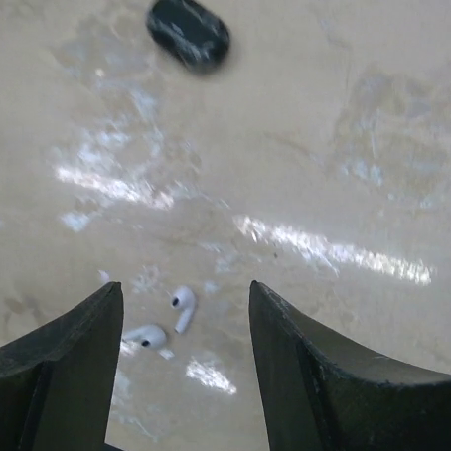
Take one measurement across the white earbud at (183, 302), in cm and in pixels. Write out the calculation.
True size ≈ 3.1 cm
Opposite edges: (183, 286), (183, 332)
Apparent size = 332 − 286 = 46 px
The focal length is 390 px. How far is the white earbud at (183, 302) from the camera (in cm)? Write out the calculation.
Distance = focal length × true size / apparent size = 390 × 3.1 / 46 = 26.3 cm
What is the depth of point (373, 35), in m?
0.27
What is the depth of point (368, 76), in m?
0.26
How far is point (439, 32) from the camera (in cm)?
25.8
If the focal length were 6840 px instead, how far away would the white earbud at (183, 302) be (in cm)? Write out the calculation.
Distance = focal length × true size / apparent size = 6840 × 3.1 / 46 = 461.0 cm
